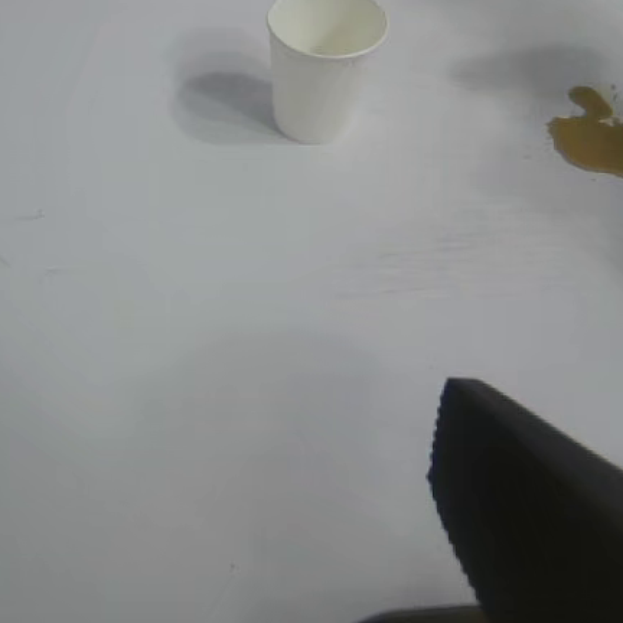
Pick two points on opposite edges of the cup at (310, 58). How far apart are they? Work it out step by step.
Real size ≈ 5.9 cm
Endpoints: (270, 41), (360, 80)
Size in pixels = √((360 - 270)² + (80 - 41)²) = 98 px
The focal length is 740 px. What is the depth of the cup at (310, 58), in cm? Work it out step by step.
Depth = focal length · real size / size in pixels = 740 · 5.9 / 98 = 44.6 cm
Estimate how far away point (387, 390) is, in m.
0.384
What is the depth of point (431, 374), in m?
0.390
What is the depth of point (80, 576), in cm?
32.9
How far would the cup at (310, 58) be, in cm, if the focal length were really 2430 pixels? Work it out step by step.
Depth = focal length · real size / size in pixels = 2430 · 5.9 / 98 = 146.3 cm
